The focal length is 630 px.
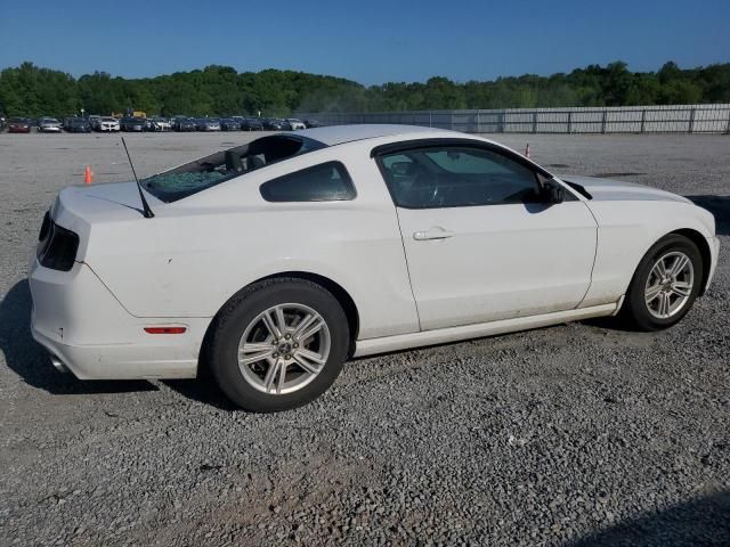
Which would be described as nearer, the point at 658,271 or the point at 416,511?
the point at 416,511

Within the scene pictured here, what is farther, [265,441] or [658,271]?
[658,271]

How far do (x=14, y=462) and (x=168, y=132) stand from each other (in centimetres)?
6028

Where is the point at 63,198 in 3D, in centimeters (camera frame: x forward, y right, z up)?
(385, -184, 46)

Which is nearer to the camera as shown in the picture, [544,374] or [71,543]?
[71,543]

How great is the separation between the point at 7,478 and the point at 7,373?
1313mm

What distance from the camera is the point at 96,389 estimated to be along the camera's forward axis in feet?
12.5

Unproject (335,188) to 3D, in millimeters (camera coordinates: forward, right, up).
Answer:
(3725, -172, 502)

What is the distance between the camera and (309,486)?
9.47ft

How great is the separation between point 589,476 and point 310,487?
4.24ft

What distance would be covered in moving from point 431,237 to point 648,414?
158 cm

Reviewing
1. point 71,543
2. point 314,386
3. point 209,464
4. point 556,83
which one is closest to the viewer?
point 71,543

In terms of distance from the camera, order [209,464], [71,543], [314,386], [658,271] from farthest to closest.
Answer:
1. [658,271]
2. [314,386]
3. [209,464]
4. [71,543]

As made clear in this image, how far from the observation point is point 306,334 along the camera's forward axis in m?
3.54

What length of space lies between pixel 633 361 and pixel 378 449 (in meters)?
2.06

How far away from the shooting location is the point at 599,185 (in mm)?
5012

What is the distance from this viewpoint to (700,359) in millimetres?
4273

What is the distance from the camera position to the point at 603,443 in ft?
10.6

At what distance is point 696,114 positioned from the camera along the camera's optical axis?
1565 inches

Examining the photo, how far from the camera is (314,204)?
3631 mm

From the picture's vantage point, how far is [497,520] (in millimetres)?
2637

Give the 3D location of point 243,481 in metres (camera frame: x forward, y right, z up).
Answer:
(2.92, -0.56, -0.97)

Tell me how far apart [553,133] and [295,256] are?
145 ft
